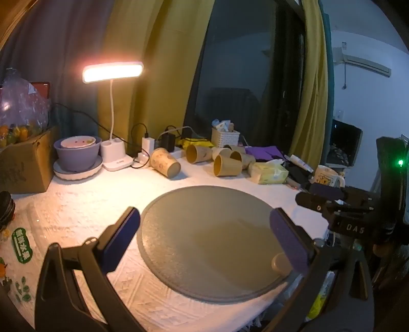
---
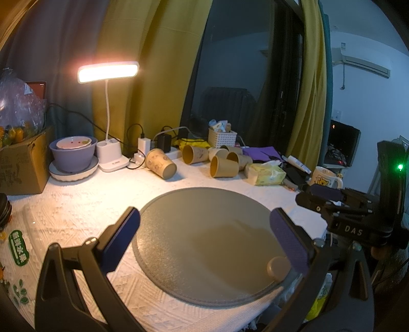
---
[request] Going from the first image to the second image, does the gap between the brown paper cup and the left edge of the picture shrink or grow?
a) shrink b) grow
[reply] a)
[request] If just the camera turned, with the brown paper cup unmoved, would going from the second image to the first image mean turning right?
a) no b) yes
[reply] a)
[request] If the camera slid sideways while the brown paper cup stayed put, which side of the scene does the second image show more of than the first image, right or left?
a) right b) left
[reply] a)
